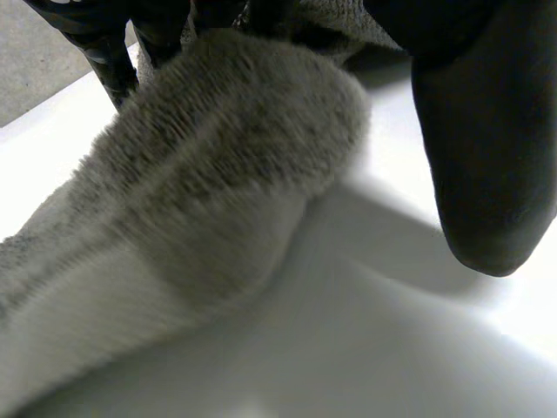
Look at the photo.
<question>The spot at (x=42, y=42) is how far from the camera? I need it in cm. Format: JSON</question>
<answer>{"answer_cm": 55.5}</answer>
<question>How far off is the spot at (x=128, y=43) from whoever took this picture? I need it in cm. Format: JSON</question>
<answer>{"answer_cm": 62.2}</answer>
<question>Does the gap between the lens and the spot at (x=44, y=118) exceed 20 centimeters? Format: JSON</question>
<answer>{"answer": true}</answer>
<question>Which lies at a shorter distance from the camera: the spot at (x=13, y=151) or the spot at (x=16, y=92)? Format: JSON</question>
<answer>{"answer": "spot at (x=13, y=151)"}</answer>
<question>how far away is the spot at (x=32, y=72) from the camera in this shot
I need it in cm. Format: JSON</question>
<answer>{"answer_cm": 56.3}</answer>
